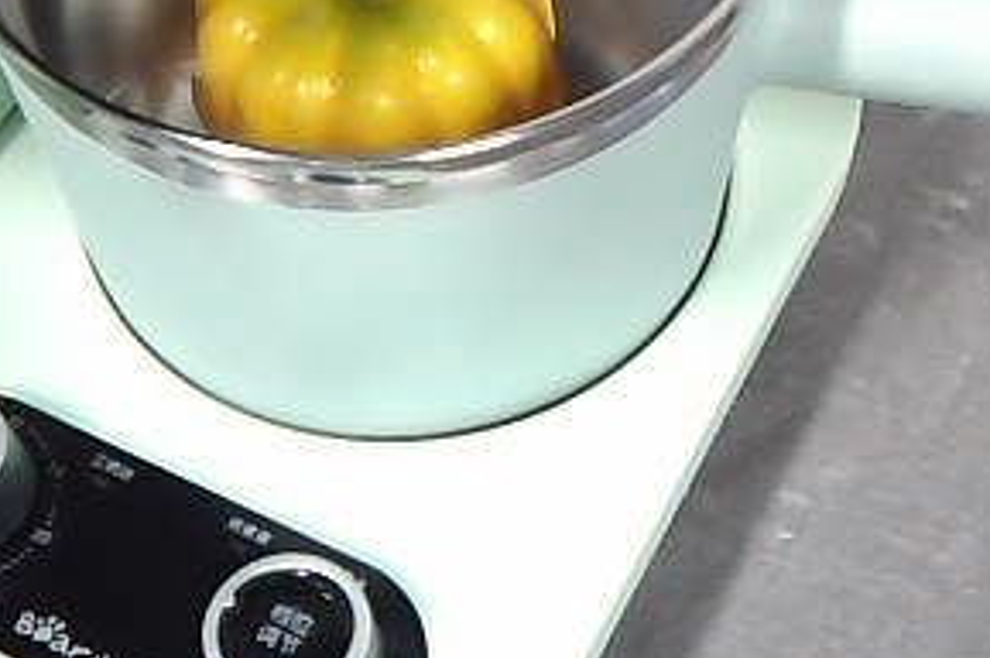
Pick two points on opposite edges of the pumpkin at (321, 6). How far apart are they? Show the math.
Physical span: about 7.6 cm
Endpoints: (196, 6), (553, 6)
Apparent span = 553 - 196 = 357 px
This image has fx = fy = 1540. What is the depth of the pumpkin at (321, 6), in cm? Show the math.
Distance = focal length * physical span / apparent span = 1540 * 7.6 / 357 = 32.8 cm
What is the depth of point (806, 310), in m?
0.414
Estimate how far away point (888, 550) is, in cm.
38.2
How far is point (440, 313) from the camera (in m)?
0.292
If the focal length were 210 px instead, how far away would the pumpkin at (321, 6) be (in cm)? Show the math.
Distance = focal length * physical span / apparent span = 210 * 7.6 / 357 = 4.5 cm
